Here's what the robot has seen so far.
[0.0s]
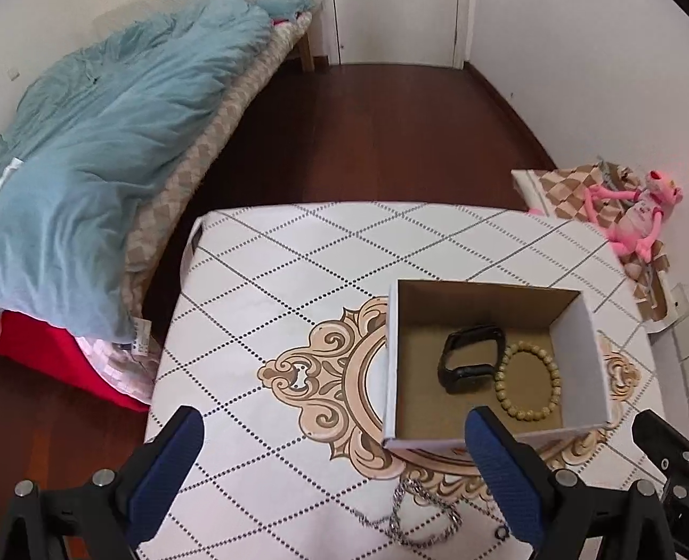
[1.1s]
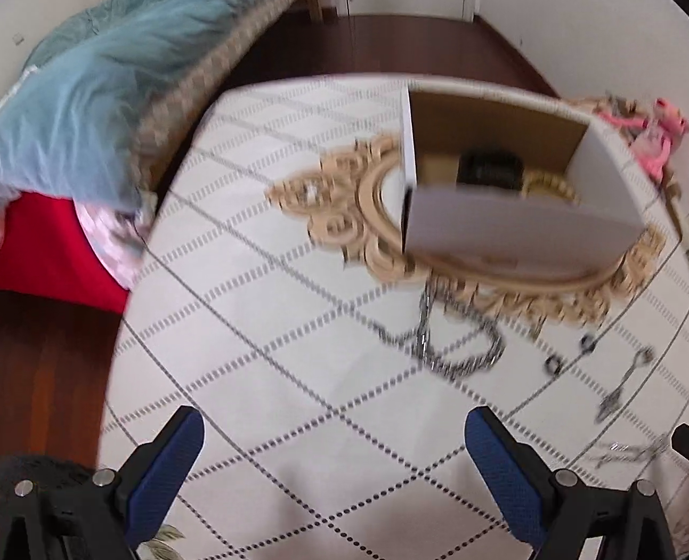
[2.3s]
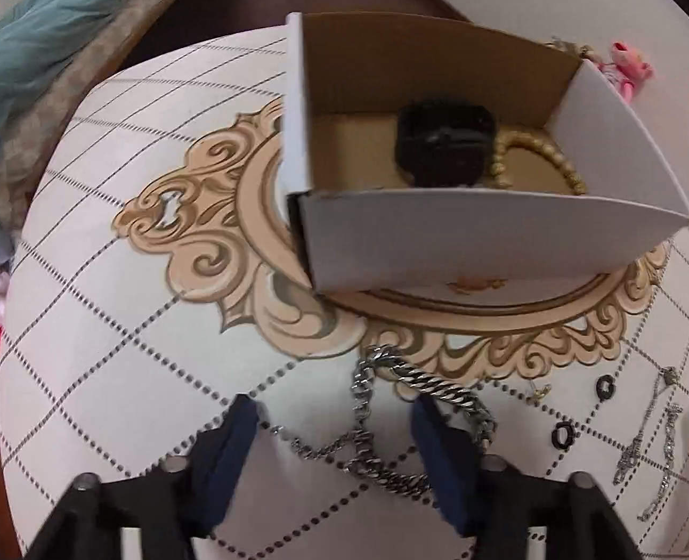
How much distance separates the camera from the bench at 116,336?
Approx. 12.9 cm
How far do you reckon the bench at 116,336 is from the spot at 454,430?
Approx. 15.1 cm
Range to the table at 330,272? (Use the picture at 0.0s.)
Approx. 34.3 cm
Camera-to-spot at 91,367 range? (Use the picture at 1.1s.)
Approx. 68.1 cm
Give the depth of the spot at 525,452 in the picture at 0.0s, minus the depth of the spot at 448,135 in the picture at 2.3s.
-6.1 cm
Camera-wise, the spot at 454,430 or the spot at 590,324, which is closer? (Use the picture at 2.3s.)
The spot at 454,430
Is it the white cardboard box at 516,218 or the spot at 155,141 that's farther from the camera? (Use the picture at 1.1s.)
The spot at 155,141
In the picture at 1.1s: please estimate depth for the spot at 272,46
Approx. 148.9 cm
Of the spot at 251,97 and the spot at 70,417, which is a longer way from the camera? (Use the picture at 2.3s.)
The spot at 251,97
